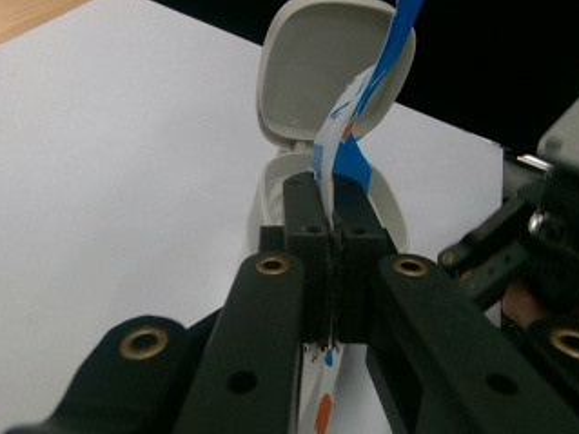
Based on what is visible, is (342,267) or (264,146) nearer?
(342,267)

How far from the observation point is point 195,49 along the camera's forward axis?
1.452ft

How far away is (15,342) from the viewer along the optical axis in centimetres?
22.3

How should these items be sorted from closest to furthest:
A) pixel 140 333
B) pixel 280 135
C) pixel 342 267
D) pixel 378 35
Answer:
pixel 140 333, pixel 342 267, pixel 378 35, pixel 280 135

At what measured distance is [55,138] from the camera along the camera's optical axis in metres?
0.319

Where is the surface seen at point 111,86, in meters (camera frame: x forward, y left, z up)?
(0.373, 0.168, 0.124)

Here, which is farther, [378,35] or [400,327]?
[378,35]

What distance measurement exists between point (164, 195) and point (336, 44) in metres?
0.182

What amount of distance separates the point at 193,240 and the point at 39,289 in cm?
10.0

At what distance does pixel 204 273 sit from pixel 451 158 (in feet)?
0.977

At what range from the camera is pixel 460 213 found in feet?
1.236

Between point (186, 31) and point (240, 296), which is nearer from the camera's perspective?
point (240, 296)

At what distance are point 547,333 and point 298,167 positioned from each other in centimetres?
17.2

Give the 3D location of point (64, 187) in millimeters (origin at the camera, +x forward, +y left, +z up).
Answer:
(292, 167, 22)

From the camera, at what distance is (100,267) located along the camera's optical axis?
0.261 meters

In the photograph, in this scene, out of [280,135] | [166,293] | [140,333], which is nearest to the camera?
[140,333]

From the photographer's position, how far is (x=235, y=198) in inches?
12.70

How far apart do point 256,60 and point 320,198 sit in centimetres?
39.4

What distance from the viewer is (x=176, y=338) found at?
61 millimetres

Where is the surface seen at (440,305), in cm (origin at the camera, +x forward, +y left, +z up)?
(6.5, -2.5, -1.5)

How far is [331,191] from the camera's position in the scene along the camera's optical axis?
105 mm

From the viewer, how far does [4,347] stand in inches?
8.66
